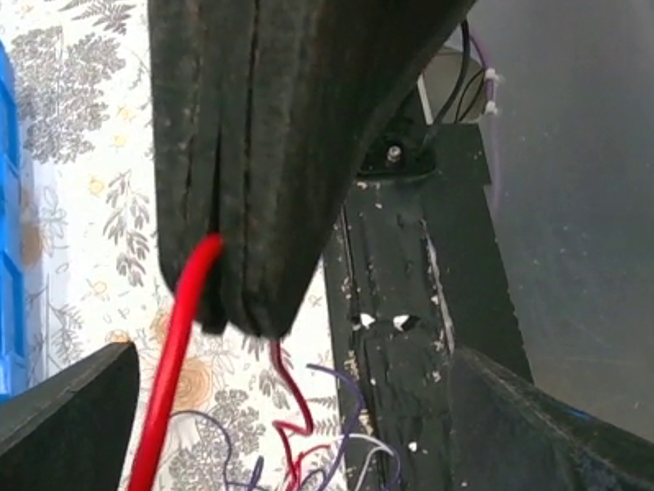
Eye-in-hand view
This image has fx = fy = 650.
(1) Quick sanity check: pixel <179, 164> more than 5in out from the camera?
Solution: no
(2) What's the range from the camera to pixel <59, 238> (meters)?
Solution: 0.49m
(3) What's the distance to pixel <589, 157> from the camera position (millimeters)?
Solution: 567mm
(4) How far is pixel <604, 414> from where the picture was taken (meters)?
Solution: 0.46m
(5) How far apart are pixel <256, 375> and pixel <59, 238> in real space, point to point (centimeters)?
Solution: 19cm
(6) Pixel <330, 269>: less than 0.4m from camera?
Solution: no
